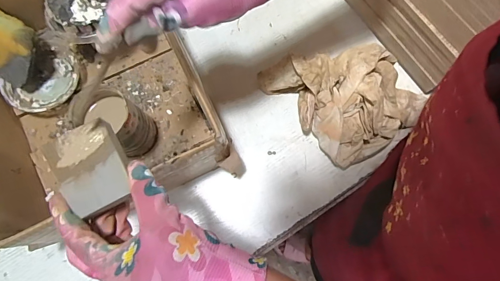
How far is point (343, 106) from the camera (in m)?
0.407
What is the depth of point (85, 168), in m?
0.270
